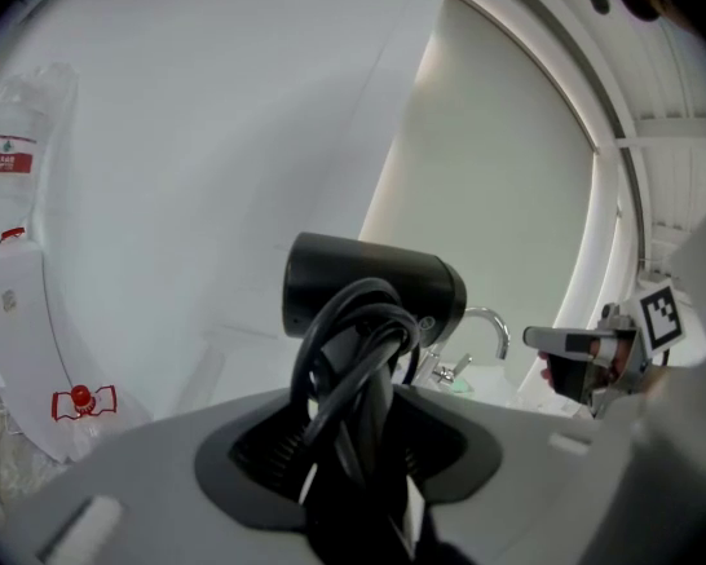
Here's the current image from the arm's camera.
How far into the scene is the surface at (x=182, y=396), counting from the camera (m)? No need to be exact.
Depth: 0.23m.
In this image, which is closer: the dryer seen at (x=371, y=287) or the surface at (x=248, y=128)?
Pretty sure it's the dryer seen at (x=371, y=287).
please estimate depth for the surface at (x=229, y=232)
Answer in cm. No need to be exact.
It's roughly 33cm from the lens.
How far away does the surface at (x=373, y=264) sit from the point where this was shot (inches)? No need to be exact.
Its depth is about 4in.
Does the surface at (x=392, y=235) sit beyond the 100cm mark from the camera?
Nope.
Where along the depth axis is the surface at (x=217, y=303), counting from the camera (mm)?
Roughly 352mm.
